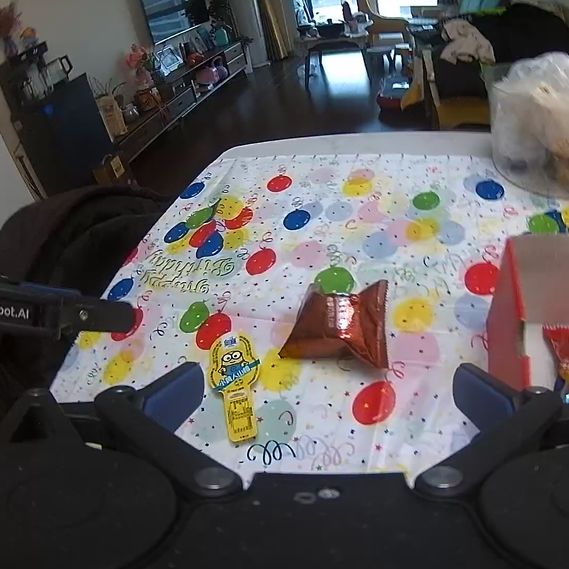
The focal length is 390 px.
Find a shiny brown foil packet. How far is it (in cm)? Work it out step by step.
Location: (333, 322)
Edges: (294, 325), (385, 324)
Size in pixels = sqrt((385 - 294)**2 + (325 - 324)**2) = 91 px
Real size ~ 8.2 cm
Depth = focal length * real size / size in pixels = 390 * 8.2 / 91 = 35.1 cm
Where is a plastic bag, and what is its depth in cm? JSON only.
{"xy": [555, 116], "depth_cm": 39.7}
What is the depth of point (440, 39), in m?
1.820
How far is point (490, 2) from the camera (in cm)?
241.3
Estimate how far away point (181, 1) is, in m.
3.011
